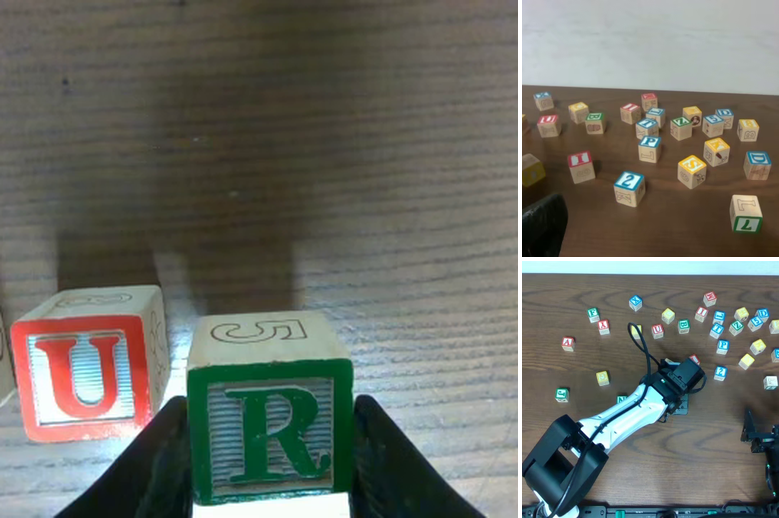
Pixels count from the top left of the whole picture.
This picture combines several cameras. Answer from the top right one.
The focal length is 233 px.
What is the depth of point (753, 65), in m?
0.560
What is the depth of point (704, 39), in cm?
53.7
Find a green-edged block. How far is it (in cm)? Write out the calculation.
Pixel: (746, 214)
Edges: (746, 195), (746, 232)
Size in pixels = 232 − 195 = 37 px
Actual size ≈ 4.1 cm
Distance from the camera = focal length × actual size ÷ size in pixels = 233 × 4.1 ÷ 37 = 25.8 cm
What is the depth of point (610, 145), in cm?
40.3
